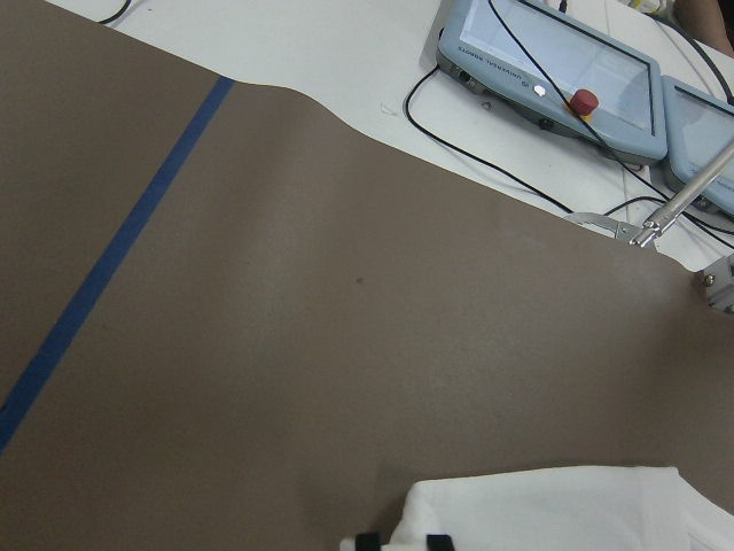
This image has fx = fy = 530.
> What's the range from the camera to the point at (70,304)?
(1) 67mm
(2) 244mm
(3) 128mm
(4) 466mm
(2)
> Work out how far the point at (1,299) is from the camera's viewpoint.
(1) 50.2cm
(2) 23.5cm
(2)
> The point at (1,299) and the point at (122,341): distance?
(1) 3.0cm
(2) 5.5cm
(2)
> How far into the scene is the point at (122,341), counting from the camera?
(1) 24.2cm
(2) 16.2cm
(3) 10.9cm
(1)
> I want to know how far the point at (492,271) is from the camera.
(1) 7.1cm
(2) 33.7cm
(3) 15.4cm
(2)
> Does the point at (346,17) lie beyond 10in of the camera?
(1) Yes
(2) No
(1)
